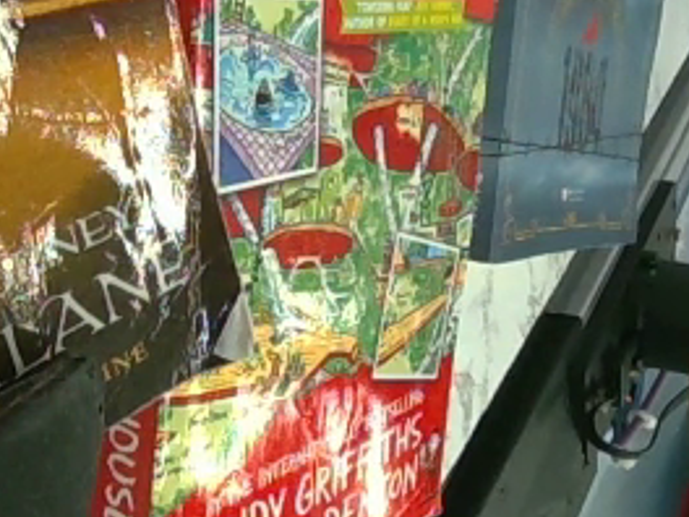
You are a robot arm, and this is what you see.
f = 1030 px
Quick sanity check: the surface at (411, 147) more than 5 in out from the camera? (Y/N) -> Y
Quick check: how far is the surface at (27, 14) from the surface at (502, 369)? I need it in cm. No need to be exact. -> around 31 cm
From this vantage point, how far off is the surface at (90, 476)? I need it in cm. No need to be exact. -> around 15 cm
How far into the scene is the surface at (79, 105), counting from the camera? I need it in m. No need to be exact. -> around 0.14 m
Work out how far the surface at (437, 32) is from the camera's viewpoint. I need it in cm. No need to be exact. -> around 26 cm
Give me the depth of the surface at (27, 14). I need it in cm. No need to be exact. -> around 13 cm
